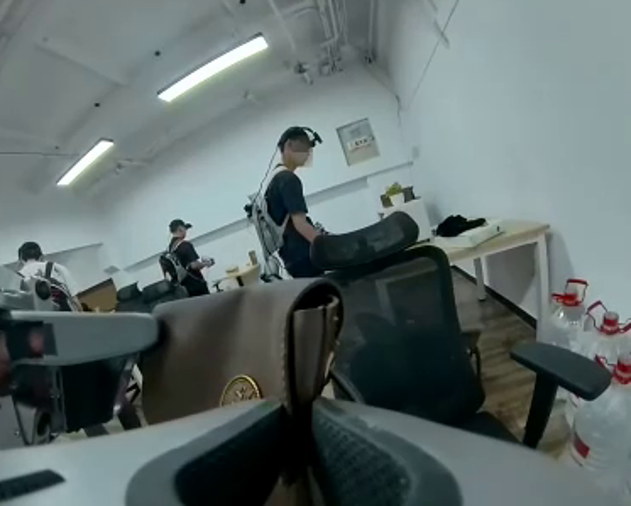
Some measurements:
<question>Compute the depth of the spot at pixel column 491, row 258 in camera coordinates. Measure in m. Leave out the unit.</question>
<answer>1.89</answer>
<question>Compute the depth of the spot at pixel column 110, row 105 in camera coordinates. Measure in m. Leave out the unit.</question>
<answer>2.43</answer>
<question>Compute the depth of the spot at pixel column 464, row 212 in camera coordinates. Measure in m. Leave out the unit.</question>
<answer>2.15</answer>
<question>Compute the depth of the spot at pixel column 499, row 315 in camera coordinates. Measure in m. Leave out the unit.</question>
<answer>1.71</answer>
<question>Compute the depth of the spot at pixel column 303, row 105 in camera coordinates. Measure in m. Leave out the unit.</question>
<answer>3.32</answer>
<question>Compute the depth of the spot at pixel column 432, row 400 in camera coordinates. Measure in m. Leave out the unit.</question>
<answer>0.66</answer>
<question>how far away is the spot at pixel column 98, row 266 from the camera in this shot
Measure in m. Leave out the unit.</question>
<answer>4.24</answer>
<question>Work out how far the spot at pixel column 499, row 315 is from the spot at pixel column 491, row 258. Measure in m. Leave out the unit.</question>
<answer>0.47</answer>
